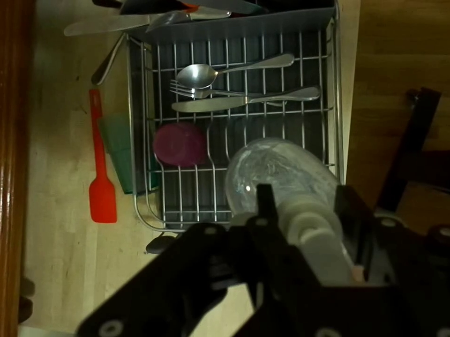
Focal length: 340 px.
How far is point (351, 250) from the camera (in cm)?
14.2
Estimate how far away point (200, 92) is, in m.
0.58
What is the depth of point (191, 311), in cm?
10.5
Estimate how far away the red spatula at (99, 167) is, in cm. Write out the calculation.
Actual size ~ 26.0 cm
Edges: (94, 89), (104, 222)
Size in the image = sqrt((104 - 94)**2 + (222 - 89)**2) = 133 px
Depth = focal length * actual size / size in the image = 340 * 26.0 / 133 = 66.5 cm
